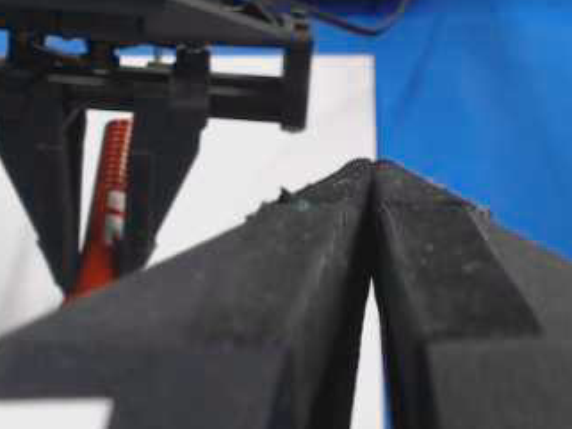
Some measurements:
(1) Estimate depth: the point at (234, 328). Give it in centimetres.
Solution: Looks like 6.8 centimetres.
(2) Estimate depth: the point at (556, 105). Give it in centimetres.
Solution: Looks like 62.5 centimetres.
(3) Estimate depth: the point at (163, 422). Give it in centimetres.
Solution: Looks like 5.7 centimetres.
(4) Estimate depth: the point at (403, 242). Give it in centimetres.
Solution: Looks like 8.9 centimetres.
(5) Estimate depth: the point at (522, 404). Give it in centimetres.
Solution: Looks like 5.7 centimetres.
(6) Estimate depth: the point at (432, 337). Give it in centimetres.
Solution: Looks like 6.5 centimetres.
